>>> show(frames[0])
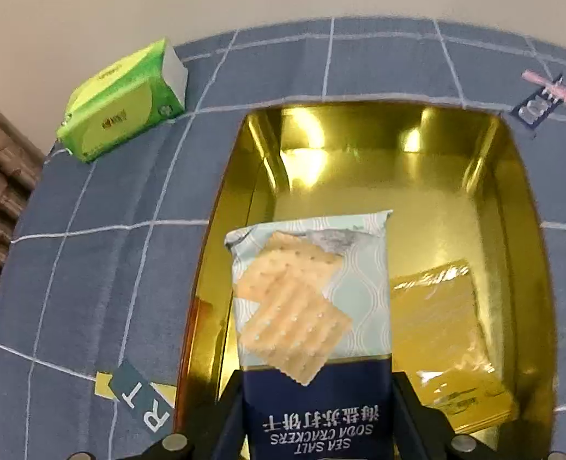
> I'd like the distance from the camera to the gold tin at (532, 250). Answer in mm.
142
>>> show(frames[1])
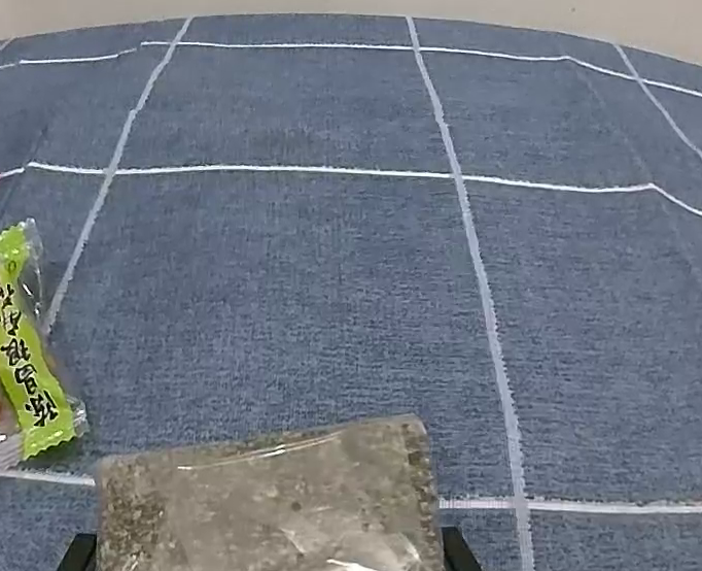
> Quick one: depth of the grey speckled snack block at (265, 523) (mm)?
96
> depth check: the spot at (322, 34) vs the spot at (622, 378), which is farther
spot at (322, 34)
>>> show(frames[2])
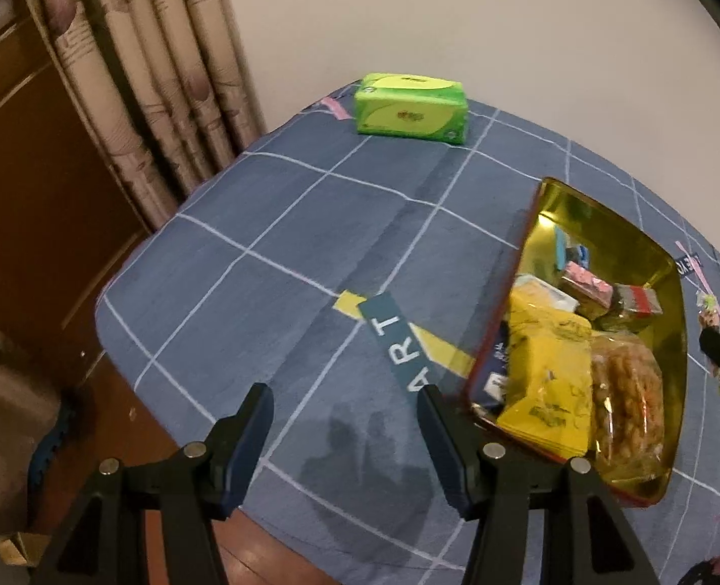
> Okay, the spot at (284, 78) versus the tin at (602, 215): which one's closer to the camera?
tin at (602, 215)
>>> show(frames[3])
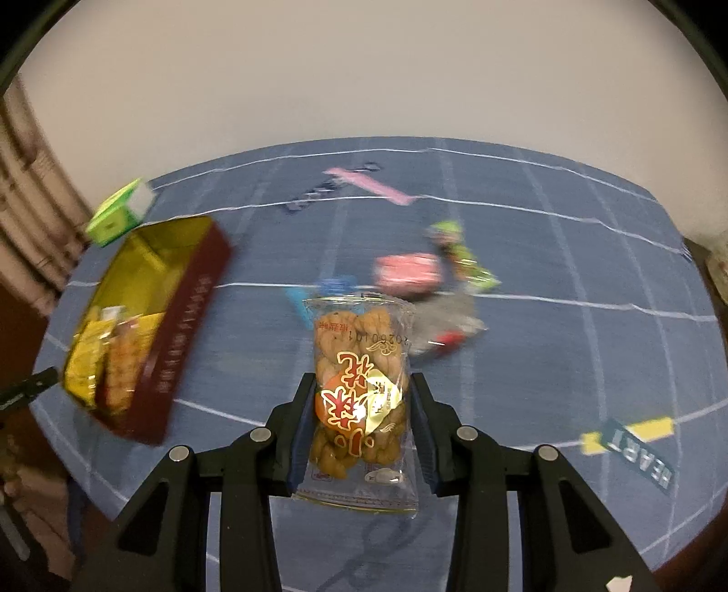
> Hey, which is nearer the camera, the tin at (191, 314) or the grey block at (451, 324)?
grey block
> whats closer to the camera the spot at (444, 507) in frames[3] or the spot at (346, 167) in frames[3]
spot at (444, 507) in frames[3]
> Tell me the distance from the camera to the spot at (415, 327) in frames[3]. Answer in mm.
188
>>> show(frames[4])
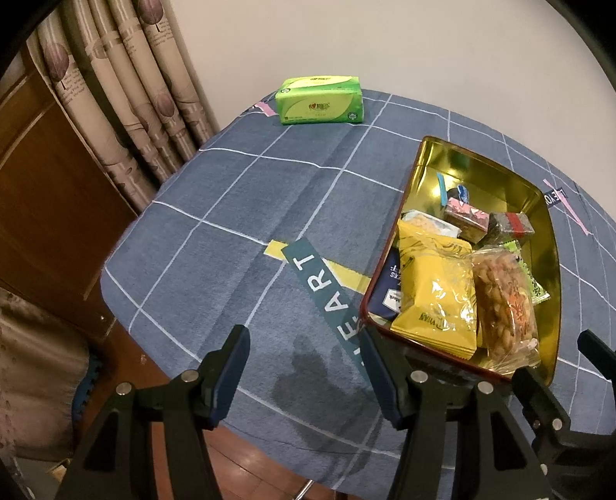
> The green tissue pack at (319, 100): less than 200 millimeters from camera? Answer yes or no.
No.
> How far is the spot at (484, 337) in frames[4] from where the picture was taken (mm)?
137
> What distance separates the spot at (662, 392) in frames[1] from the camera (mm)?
157
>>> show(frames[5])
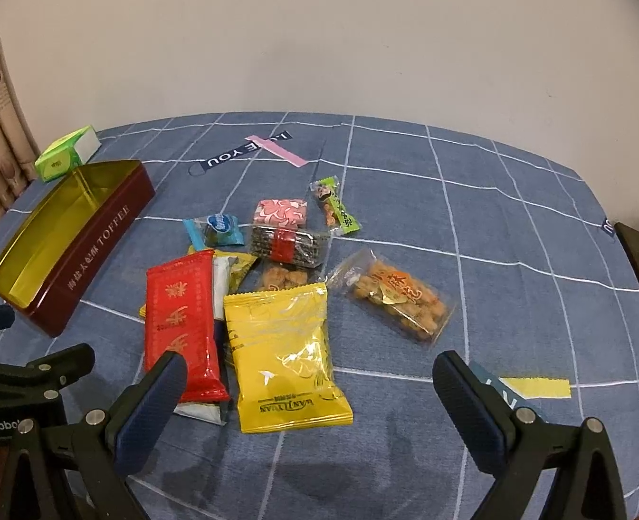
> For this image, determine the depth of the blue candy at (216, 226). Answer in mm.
257
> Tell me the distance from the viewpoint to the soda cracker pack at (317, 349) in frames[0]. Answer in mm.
97
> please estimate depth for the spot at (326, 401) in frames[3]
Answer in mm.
102
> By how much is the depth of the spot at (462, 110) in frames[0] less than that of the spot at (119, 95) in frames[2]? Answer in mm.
215
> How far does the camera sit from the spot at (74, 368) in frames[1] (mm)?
152
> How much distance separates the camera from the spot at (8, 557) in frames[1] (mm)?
112
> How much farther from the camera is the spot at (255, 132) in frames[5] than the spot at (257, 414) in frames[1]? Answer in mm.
284
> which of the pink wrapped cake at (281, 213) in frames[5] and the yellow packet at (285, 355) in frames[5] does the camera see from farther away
pink wrapped cake
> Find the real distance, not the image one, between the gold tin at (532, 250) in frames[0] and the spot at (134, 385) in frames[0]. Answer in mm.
259
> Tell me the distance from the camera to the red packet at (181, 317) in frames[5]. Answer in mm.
177
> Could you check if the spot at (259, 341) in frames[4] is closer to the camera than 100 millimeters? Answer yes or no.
No.
